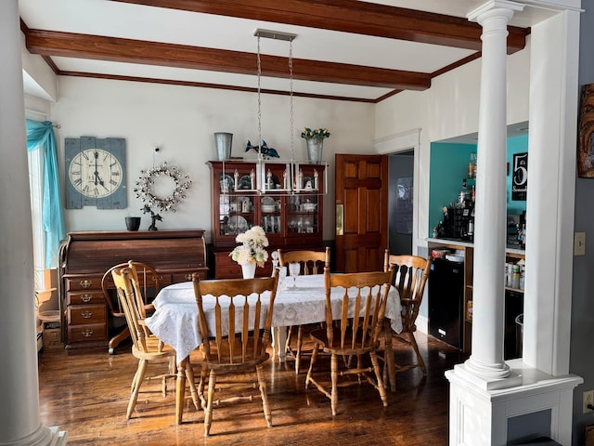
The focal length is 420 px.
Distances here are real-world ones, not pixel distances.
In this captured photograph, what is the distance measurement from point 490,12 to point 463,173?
290 centimetres

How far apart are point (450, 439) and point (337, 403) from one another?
0.91m

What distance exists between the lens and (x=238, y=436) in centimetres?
255

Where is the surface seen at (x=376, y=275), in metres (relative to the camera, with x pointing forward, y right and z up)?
(2.74, 0.51, -0.34)

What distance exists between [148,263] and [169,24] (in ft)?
7.18

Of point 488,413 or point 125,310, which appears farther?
point 125,310

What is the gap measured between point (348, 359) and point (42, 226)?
3.30m

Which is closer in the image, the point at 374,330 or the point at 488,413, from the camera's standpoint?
the point at 488,413

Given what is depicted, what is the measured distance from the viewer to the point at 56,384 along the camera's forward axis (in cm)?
331

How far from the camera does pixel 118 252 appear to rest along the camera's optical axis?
13.7 ft

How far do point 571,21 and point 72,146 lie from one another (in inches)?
174

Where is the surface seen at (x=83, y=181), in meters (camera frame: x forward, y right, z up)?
(4.53, -2.28, 0.44)

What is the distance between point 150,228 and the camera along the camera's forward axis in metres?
4.58

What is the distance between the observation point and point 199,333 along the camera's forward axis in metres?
2.62

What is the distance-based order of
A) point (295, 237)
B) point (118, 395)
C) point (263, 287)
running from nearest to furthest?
point (263, 287)
point (118, 395)
point (295, 237)

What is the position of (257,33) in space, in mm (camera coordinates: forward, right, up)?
(3383, -315, 1510)

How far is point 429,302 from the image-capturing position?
449 centimetres

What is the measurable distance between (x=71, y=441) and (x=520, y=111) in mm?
3948

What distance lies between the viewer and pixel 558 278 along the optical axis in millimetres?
2107

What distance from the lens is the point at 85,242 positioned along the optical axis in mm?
4168

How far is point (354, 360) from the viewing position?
374 cm

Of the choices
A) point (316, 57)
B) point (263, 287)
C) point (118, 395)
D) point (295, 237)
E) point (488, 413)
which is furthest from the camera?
point (295, 237)

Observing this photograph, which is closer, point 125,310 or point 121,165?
point 125,310
